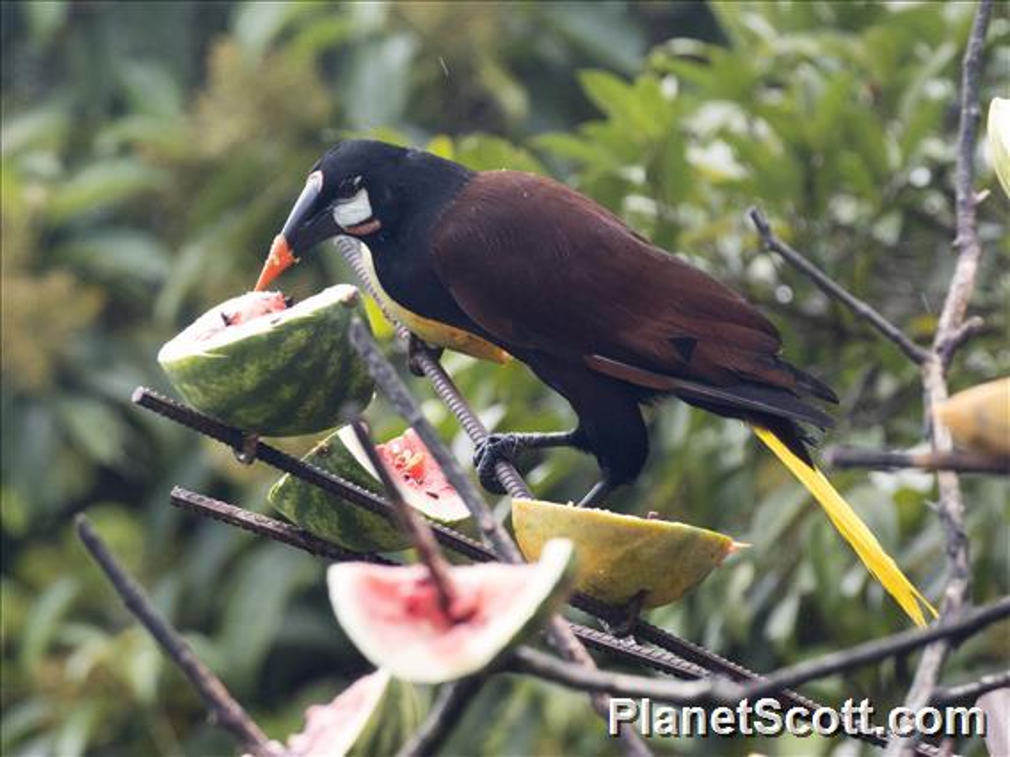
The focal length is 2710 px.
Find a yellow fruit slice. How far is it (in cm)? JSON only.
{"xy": [623, 549], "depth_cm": 133.0}
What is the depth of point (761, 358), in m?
1.773
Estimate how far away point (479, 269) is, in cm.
180.4
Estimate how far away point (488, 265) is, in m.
1.808
